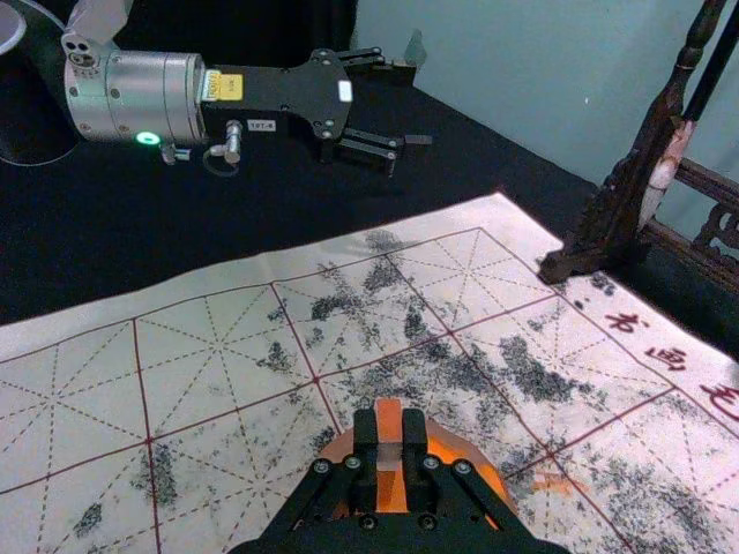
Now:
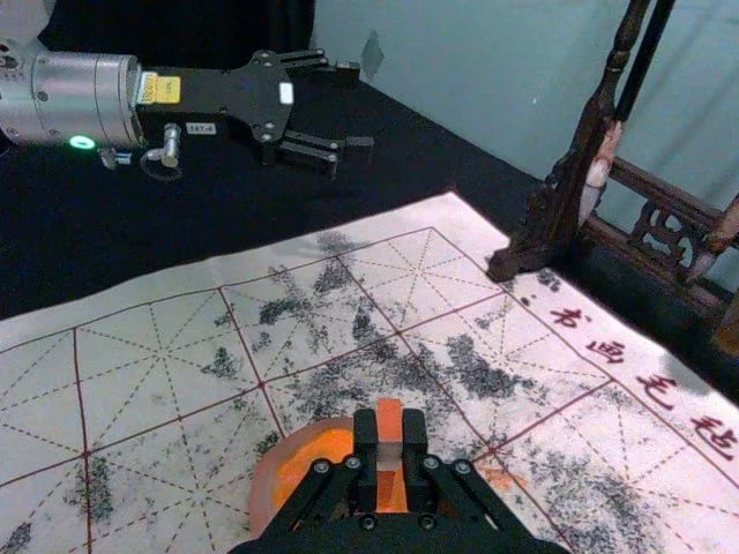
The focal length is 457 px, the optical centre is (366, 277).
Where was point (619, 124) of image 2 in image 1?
[690, 123]
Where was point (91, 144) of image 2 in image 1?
[156, 140]
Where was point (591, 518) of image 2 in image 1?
[658, 529]
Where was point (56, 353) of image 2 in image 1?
[117, 342]
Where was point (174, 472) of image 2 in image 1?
[234, 462]
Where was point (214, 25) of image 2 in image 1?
[258, 26]
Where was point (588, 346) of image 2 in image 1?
[646, 352]
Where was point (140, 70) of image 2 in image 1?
[204, 69]
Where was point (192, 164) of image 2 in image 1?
[240, 161]
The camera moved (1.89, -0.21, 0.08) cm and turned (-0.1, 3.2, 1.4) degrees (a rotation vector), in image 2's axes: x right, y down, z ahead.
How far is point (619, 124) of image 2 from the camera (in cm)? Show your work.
Same point in image 1: (690, 123)
Lens distortion: small
With the camera's turn undone = (690, 123) rotated by (0.1, -3.2, -1.4) degrees = (650, 120)
Shift in x = 650 − 619 = 31 px
Pixels from centre = 650 − 366 = 284 px
Depth = (focal length × move right − pixels from centre × move ahead) ÷ shift = (457 × 1.89 − 284 × 0.08) ÷ 31 = (863.73 − 22.72) ÷ 31 = 841.01 ÷ 31 = 27.1 cm
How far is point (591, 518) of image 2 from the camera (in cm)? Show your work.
Same point in image 1: (658, 529)
Lens distortion: small
With the camera's turn undone = (658, 529) rotated by (0.1, -3.2, -1.4) degrees = (629, 513)
Shift in x = 629 − 591 = 38 px
Pixels from centre = 629 − 366 = 263 px
Depth = (focal length × move right − pixels from centre × move ahead) ÷ shift = (457 × 1.89 − 263 × 0.08) ÷ 38 = (863.73 − 21.04) ÷ 38 = 842.69 ÷ 38 = 22.2 cm
